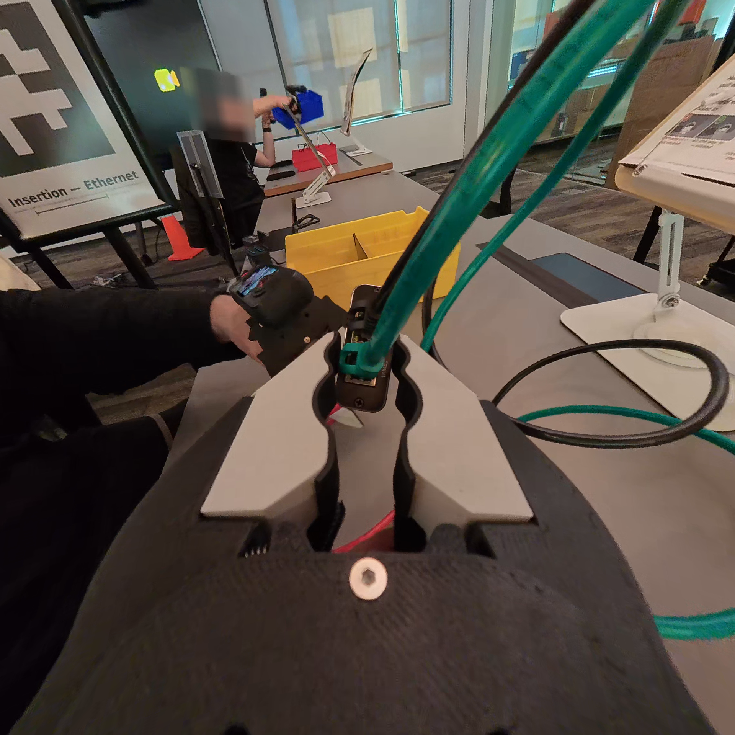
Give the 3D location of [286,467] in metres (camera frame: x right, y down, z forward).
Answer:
(-0.019, 0.023, 0.072)

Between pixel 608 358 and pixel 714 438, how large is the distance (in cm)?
15.4

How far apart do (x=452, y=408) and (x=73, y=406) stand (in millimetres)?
629

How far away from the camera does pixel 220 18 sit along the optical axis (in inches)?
138.91

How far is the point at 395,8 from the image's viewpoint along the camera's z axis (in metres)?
3.785

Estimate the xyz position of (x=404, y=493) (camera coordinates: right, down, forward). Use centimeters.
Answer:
(0.9, 3.1, 7.7)

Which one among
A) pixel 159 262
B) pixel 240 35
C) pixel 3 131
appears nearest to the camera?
pixel 3 131

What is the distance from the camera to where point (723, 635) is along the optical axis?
0.413ft

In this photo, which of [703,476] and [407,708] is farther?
[703,476]

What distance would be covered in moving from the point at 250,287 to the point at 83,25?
49.1 cm

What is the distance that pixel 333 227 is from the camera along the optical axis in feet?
2.023

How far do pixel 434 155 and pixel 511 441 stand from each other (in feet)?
19.145

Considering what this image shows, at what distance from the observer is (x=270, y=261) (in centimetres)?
89.3

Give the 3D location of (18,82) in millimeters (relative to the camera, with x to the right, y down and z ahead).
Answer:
(-447, -365, 395)

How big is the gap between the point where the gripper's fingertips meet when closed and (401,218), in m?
0.565

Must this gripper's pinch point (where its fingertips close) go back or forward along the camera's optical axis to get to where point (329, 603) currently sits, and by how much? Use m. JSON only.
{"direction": "back", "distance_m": 0.106}

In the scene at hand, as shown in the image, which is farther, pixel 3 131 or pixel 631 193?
pixel 3 131

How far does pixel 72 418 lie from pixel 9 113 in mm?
424

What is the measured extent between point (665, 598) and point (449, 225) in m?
0.292

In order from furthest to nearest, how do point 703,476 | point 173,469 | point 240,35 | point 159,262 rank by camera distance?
point 240,35, point 159,262, point 703,476, point 173,469

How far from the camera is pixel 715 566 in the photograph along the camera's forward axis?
0.214 m

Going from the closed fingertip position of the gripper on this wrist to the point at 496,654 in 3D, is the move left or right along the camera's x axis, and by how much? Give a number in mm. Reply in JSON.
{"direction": "right", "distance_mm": 17}

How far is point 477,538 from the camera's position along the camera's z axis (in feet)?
0.203

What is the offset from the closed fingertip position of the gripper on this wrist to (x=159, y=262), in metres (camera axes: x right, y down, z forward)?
(-2.176, -1.080, 3.073)

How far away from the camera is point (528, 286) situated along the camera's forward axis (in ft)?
1.729

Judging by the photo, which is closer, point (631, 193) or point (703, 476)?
point (703, 476)

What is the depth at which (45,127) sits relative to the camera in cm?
42.2
